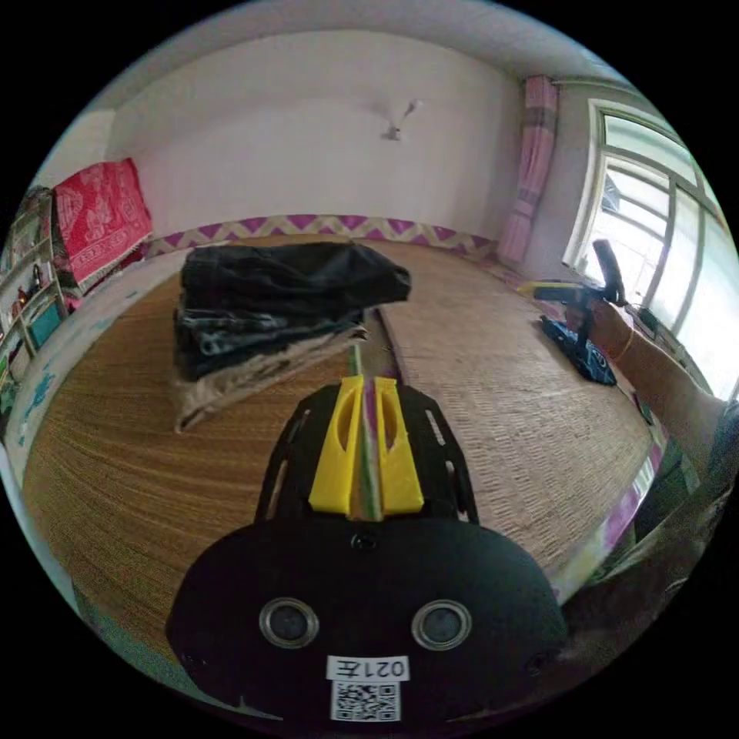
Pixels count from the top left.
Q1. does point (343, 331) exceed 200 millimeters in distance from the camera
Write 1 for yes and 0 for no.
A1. 1

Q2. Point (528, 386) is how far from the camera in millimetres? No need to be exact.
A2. 556 millimeters.

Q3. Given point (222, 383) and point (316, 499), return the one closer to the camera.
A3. Point (316, 499).

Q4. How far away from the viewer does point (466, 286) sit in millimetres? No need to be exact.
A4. 1135 millimeters.

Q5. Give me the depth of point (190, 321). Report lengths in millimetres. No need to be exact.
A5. 296 millimeters.

